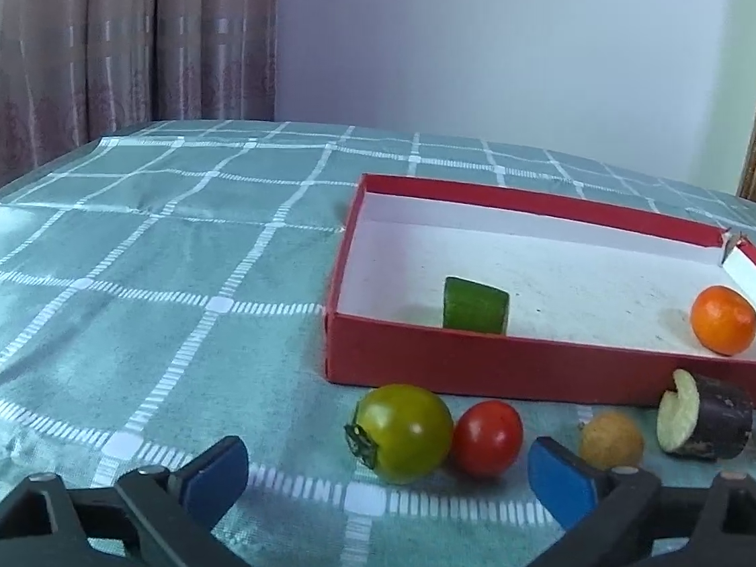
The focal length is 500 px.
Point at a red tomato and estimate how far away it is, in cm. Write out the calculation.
Pixel: (488, 438)
Edge pixels: (477, 479), (497, 400)
Size in the image = sqrt((497 - 477)**2 + (479 - 400)**2) = 81 px
Physical size ~ 2.9 cm
Depth = focal length * physical size / size in the image = 500 * 2.9 / 81 = 17.9 cm
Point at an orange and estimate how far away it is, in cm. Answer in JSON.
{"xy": [724, 320], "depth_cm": 24.3}
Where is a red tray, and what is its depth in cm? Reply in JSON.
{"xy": [572, 364], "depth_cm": 19.4}
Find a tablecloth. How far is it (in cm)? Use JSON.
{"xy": [135, 313], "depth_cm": 23.5}
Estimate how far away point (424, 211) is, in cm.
35.5
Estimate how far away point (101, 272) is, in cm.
26.6
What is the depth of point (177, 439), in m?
0.169
